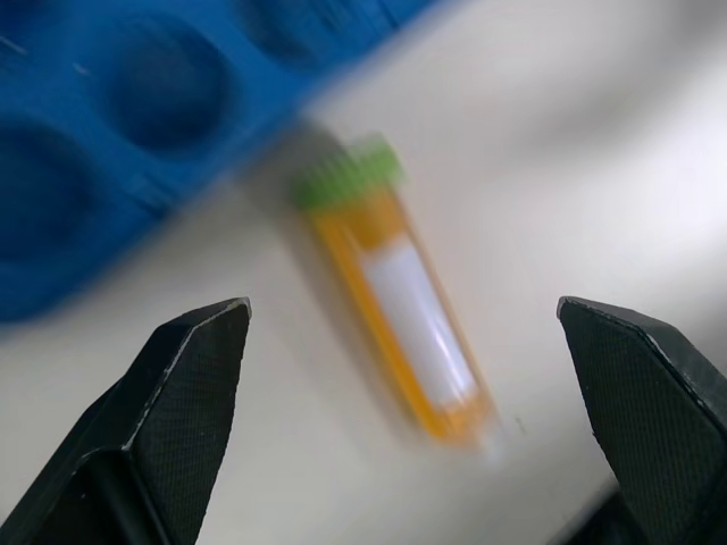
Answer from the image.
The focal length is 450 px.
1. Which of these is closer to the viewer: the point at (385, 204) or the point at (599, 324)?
point at (599, 324)
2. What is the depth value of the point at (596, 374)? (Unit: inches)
3.3
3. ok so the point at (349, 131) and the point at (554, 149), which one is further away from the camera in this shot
point at (554, 149)
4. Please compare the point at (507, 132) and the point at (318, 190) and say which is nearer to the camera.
point at (318, 190)
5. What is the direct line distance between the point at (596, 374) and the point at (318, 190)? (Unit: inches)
3.4
